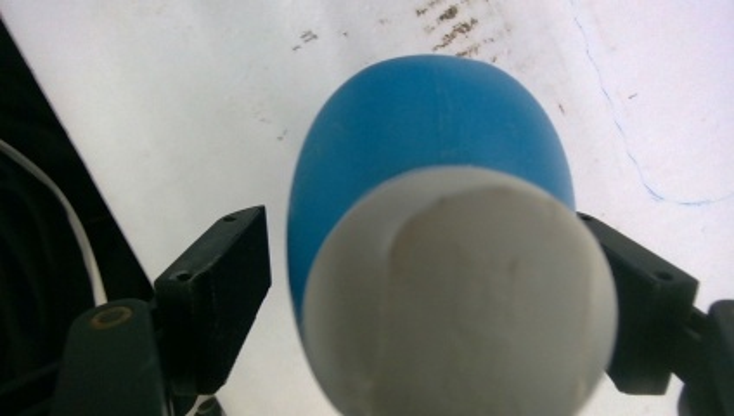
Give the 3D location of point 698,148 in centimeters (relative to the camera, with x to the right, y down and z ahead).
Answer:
(18.8, -3.3, 21.1)

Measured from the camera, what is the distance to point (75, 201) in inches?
14.12

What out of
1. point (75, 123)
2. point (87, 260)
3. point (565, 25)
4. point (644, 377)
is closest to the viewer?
point (644, 377)

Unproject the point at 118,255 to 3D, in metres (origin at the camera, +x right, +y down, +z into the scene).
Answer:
(-0.239, 0.046, 0.361)

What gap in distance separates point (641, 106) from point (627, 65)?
25mm

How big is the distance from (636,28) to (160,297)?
25.7cm

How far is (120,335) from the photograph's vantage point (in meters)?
0.06

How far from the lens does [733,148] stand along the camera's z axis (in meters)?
0.21

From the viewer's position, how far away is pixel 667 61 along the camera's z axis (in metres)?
0.21

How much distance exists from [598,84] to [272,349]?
0.25 meters

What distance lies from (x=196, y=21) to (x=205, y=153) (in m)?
0.08

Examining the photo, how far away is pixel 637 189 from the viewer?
217mm

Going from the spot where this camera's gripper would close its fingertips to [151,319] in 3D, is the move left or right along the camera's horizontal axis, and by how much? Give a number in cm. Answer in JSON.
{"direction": "left", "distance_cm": 4.7}

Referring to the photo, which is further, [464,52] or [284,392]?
[284,392]

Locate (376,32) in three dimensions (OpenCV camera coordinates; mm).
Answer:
(6, -100, 214)

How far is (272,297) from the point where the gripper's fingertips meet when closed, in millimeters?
154

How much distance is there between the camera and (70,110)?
0.759 ft

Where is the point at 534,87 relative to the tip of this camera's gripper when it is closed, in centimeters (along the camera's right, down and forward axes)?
(8.6, -7.5, 10.0)

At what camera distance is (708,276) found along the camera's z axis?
221mm

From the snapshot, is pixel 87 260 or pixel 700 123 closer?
pixel 700 123

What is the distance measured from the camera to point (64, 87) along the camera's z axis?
22.9 centimetres

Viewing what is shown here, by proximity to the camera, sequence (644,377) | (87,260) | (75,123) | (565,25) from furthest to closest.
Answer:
(87,260)
(75,123)
(565,25)
(644,377)

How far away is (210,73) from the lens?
0.730 feet

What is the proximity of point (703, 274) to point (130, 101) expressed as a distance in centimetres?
35.9

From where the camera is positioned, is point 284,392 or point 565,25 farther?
point 284,392

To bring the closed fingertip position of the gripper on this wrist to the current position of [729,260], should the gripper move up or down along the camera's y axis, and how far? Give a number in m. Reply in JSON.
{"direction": "down", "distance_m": 0.025}

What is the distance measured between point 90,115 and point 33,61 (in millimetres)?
46
